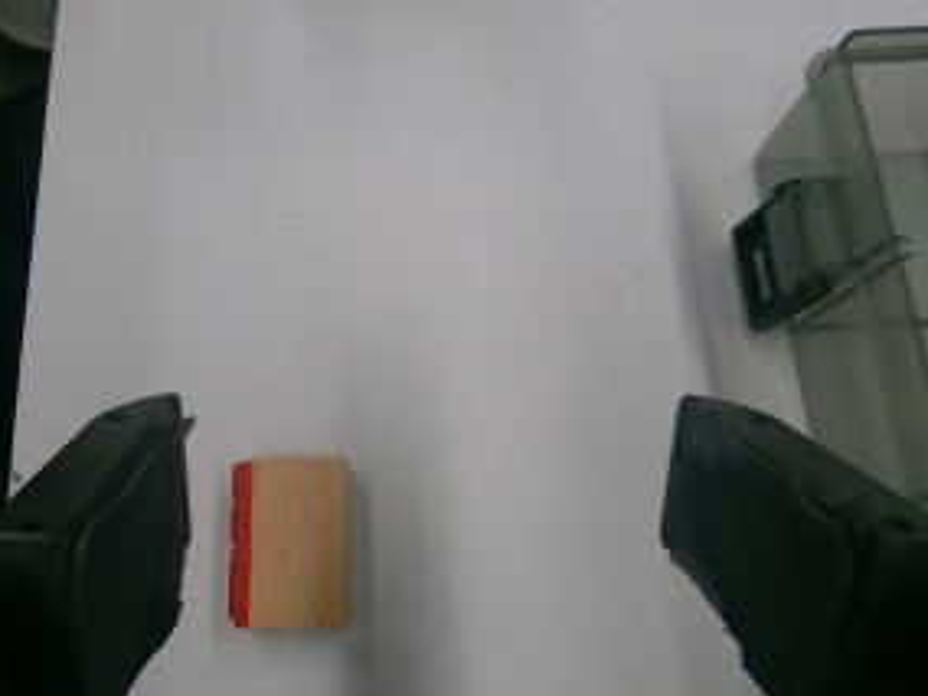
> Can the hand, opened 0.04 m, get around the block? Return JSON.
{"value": true}
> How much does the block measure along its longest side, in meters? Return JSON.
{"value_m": 0.035}
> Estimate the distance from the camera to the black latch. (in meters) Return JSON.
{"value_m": 0.153}
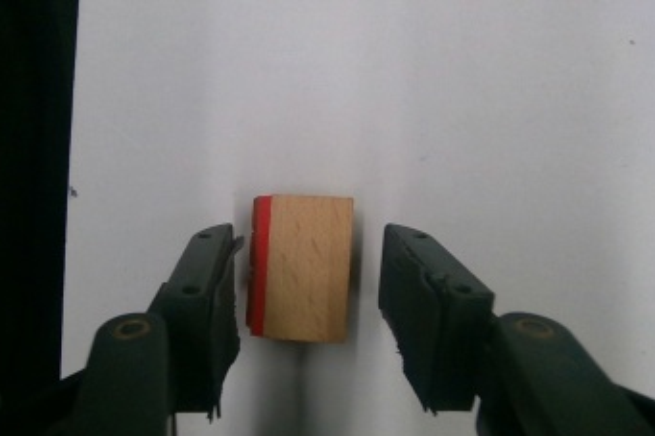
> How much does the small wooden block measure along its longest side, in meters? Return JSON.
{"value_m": 0.035}
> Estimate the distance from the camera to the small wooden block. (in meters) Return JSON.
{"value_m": 0.102}
